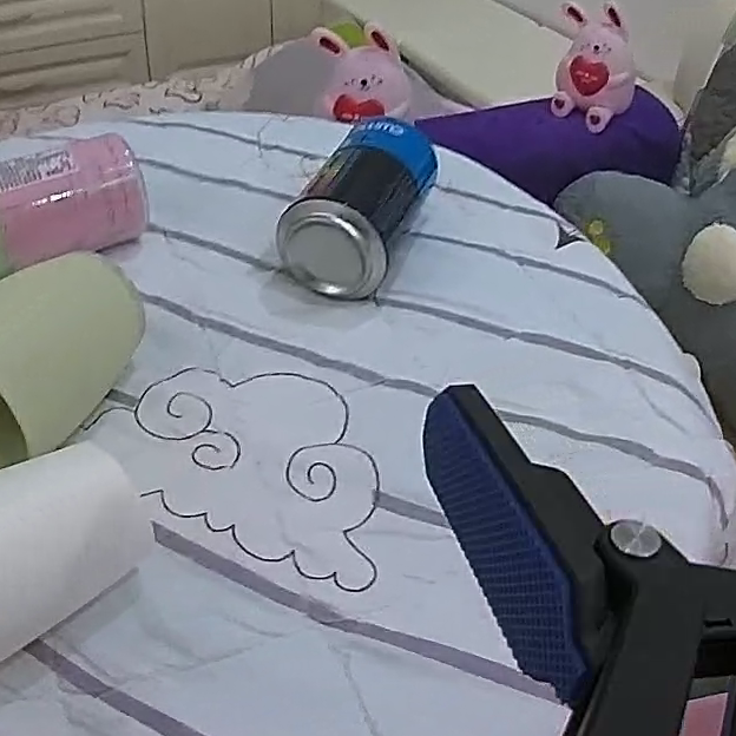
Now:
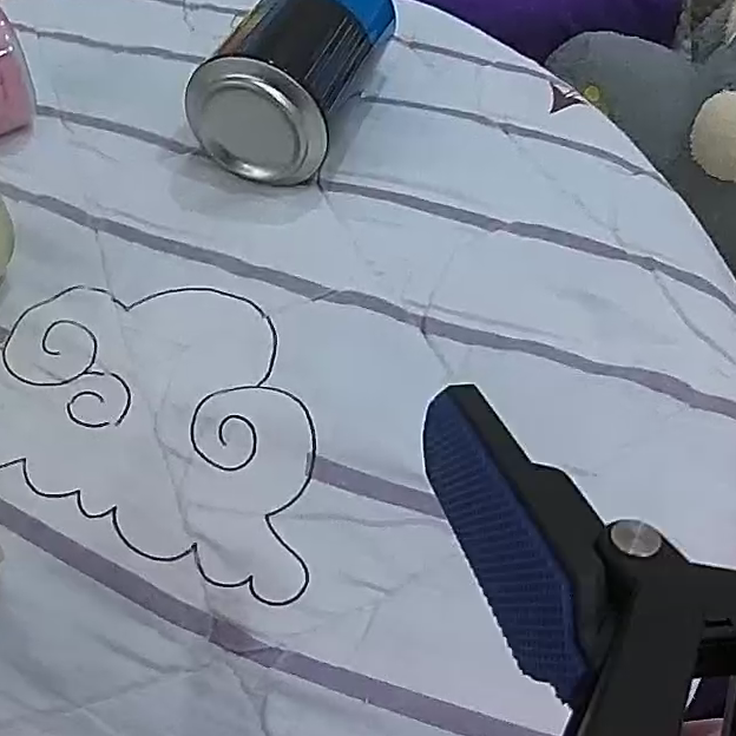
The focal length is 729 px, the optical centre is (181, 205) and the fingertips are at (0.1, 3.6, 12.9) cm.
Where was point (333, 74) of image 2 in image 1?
[392, 215]
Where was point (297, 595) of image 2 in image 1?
[369, 584]
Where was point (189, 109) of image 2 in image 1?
[279, 238]
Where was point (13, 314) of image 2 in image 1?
[141, 386]
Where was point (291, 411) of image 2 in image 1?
[361, 461]
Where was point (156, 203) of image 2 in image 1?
[249, 308]
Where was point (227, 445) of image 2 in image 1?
[313, 483]
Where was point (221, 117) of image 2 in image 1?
[305, 246]
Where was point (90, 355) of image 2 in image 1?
[206, 418]
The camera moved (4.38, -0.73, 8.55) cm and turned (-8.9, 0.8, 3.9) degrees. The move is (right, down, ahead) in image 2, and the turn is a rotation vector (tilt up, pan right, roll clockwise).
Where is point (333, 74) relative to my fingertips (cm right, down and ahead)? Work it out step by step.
Match in image 1: (392, 215)
Lens distortion: too large to triangulate
Depth ≈ 29.2 cm
Right of the camera ≈ 6.2 cm
Down from the camera ≈ -5.4 cm
Offset = (right, down, depth) - fingertips = (6.2, -5.4, 29.2) - (0.1, 3.6, 12.9) = (6.1, -9.0, 16.3) cm
Between the fingers? no
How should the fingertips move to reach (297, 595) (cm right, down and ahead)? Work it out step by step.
Match in image 1: (369, 584)
Lens distortion: too large to triangulate
Depth ≈ 17.7 cm
Right of the camera ≈ 3.2 cm
Down from the camera ≈ 10.6 cm
Offset = (right, down, depth) - fingertips = (3.2, 10.6, 17.7) - (0.1, 3.6, 12.9) = (3.1, 7.0, 4.8) cm
Between the fingers? no
